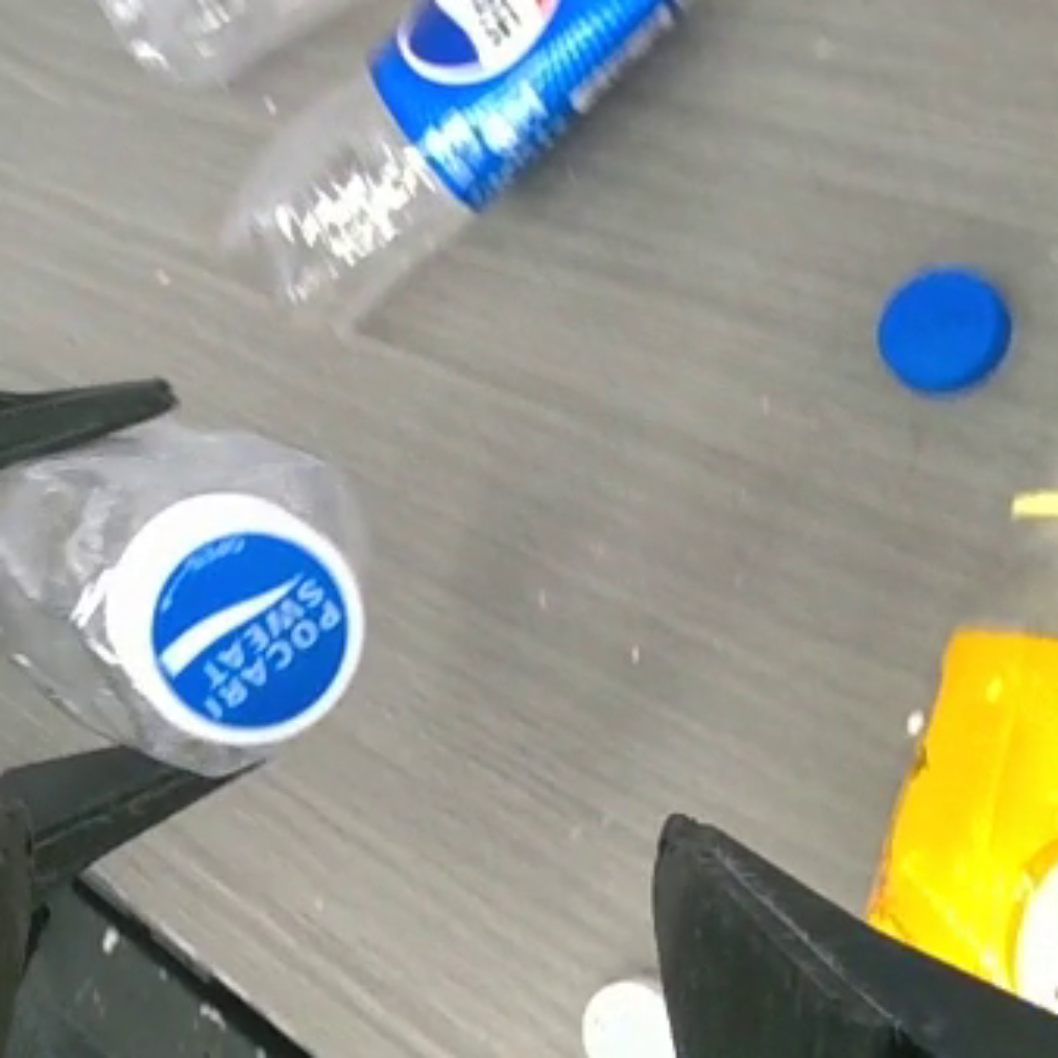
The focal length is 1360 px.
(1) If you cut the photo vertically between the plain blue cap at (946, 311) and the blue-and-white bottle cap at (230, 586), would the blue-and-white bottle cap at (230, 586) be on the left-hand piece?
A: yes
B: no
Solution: A
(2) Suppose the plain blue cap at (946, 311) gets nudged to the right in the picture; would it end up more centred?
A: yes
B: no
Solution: B
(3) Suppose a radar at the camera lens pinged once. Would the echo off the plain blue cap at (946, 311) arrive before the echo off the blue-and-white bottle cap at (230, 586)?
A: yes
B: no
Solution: B
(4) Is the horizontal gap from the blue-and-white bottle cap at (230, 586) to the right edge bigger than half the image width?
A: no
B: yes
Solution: B
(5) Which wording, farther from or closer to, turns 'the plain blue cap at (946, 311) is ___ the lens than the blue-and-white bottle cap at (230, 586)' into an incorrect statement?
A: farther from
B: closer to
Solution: B
